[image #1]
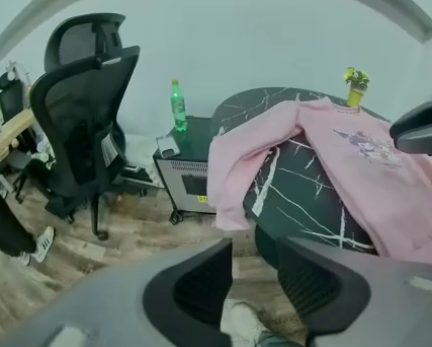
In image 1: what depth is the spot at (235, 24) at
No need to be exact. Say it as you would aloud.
Six hundred ten millimetres.
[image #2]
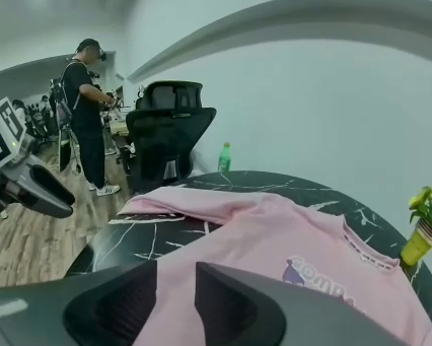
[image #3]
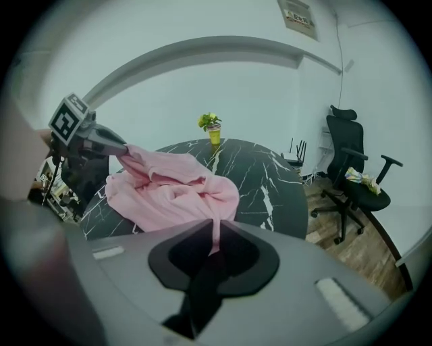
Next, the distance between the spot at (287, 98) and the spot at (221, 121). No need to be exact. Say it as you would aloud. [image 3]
Seven hundred nineteen millimetres.
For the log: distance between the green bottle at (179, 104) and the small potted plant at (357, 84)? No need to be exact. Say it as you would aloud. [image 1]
Seven hundred sixty-seven millimetres.
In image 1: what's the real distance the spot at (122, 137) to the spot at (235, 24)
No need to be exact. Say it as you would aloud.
Nine hundred two millimetres.
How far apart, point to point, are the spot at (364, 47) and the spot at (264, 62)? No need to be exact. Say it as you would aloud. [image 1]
Seven hundred two millimetres.
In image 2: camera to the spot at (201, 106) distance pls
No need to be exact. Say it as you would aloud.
Eight hundred fifty-four millimetres.
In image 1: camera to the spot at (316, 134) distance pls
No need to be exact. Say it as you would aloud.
Two hundred sixty-four millimetres.
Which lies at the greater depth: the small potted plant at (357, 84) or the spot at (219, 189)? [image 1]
The small potted plant at (357, 84).
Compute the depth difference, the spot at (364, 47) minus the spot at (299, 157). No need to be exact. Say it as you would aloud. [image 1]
Two hundred forty-four millimetres.
